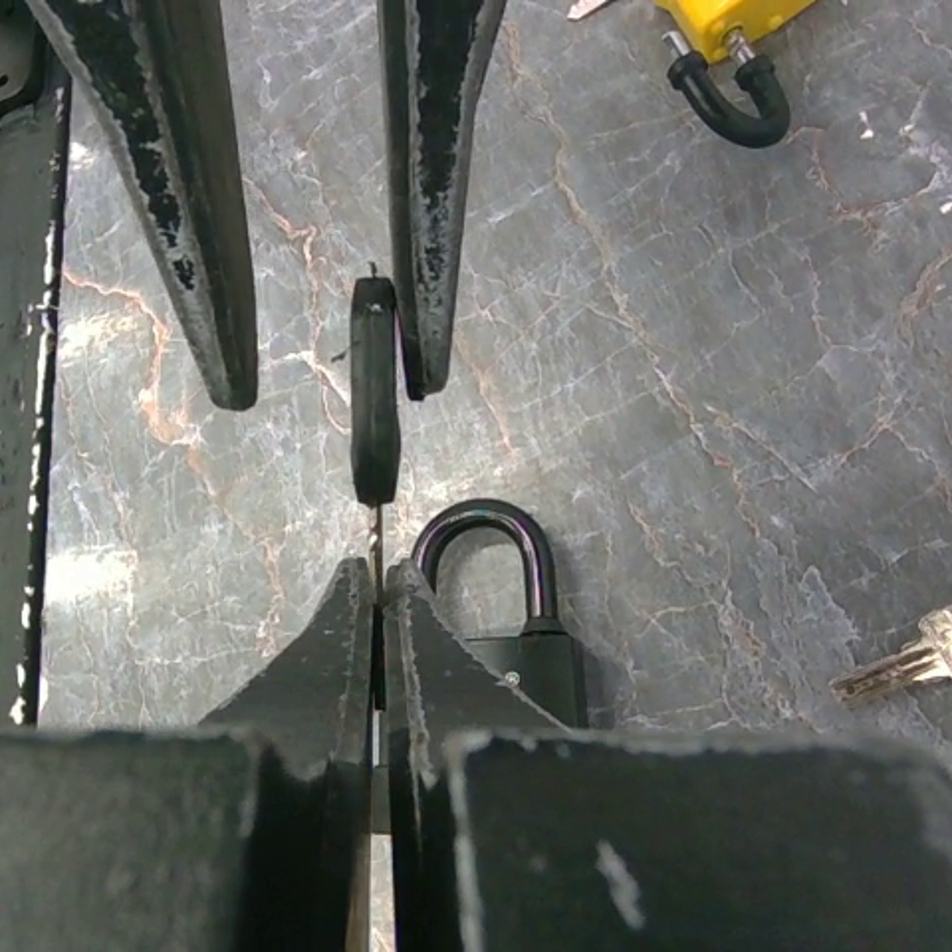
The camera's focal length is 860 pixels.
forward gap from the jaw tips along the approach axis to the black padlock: 1.8 centimetres.
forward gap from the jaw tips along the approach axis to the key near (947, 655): 1.2 centimetres.
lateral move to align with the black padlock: Right 3.7 centimetres.
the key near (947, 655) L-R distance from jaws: Right 13.1 centimetres.
